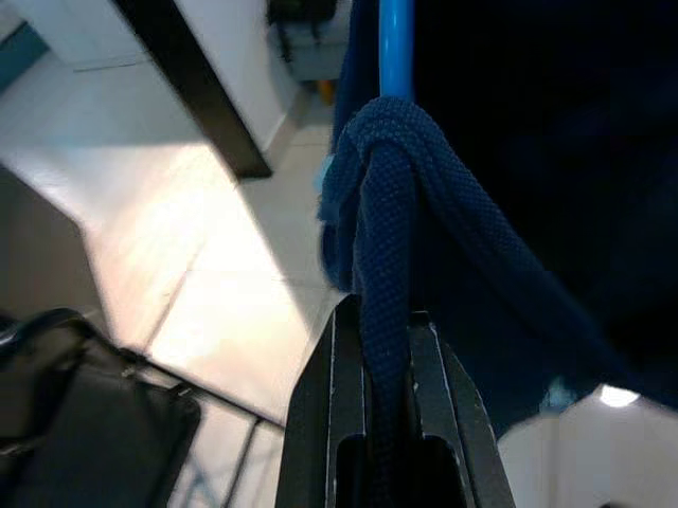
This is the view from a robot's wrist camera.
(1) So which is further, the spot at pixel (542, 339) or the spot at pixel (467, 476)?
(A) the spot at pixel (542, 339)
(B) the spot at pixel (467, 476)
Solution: A
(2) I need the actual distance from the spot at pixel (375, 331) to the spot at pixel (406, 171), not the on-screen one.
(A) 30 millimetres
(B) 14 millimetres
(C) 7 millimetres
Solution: A
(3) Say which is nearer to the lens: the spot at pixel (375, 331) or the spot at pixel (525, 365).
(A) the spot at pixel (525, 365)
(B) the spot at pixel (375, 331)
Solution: B
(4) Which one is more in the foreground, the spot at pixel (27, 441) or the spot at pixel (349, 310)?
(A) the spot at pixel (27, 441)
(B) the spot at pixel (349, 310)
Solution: B
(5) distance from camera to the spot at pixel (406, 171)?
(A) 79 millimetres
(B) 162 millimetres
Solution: A
